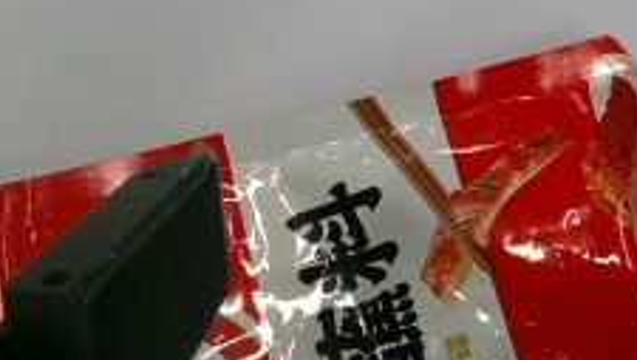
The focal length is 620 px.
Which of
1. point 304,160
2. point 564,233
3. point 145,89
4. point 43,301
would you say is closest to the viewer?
point 43,301

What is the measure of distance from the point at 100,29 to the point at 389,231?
11.0 centimetres

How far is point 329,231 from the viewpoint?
0.531 ft

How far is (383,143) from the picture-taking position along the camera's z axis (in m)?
0.16

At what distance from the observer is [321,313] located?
0.16m

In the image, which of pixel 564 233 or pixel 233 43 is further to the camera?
pixel 233 43

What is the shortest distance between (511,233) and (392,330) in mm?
38

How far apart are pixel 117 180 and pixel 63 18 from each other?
64 mm

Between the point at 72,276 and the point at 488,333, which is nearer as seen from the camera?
the point at 72,276

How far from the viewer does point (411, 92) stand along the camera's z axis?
0.17 metres

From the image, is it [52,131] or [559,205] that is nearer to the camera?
[559,205]

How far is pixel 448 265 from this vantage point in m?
0.15

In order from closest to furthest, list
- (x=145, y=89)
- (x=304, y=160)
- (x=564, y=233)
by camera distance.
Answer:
(x=564, y=233) < (x=304, y=160) < (x=145, y=89)

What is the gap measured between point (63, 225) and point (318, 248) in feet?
0.21

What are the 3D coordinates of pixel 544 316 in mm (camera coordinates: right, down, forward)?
(53, 32, 139)

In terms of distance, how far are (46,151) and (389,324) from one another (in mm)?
110

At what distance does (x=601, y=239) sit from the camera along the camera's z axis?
0.446 feet

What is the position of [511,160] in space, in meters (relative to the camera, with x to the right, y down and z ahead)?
(0.048, -0.005, 0.150)

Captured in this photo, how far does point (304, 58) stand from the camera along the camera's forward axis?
0.19 metres

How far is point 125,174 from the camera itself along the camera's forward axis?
0.553 feet

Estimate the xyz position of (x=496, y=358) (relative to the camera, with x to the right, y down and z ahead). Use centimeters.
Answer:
(4.2, 4.2, 14.2)

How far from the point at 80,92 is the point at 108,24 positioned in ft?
0.07

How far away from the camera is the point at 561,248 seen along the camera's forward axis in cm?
13.9
